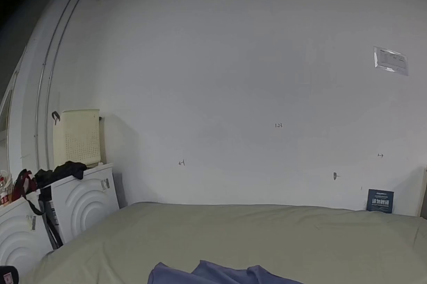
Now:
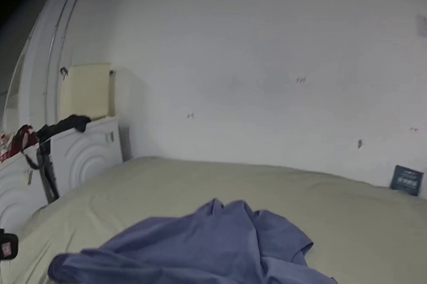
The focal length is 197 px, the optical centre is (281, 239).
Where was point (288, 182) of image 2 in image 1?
[278, 219]
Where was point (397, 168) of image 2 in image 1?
[370, 191]
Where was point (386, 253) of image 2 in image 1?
[366, 267]
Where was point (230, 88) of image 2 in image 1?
[216, 136]
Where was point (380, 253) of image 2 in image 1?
[361, 268]
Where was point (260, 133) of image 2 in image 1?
[247, 176]
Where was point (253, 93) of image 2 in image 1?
[238, 140]
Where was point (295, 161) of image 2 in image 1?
[281, 198]
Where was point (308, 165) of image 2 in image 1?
[292, 200]
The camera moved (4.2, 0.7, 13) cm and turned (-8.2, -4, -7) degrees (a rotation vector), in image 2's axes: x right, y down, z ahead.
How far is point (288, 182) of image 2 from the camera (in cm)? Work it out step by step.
Same point in image 1: (278, 219)
Lens distortion: small
With the camera's turn undone = (278, 219) rotated by (8.2, 4, 7) degrees = (296, 191)
Parallax in y = 191 − 182 = 9 px, too small to triangulate
Depth by eye ≈ 74.6 cm
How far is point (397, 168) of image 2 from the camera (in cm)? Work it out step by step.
Same point in image 1: (370, 191)
Lens distortion: too large to triangulate
Depth by eye ≈ 89.7 cm
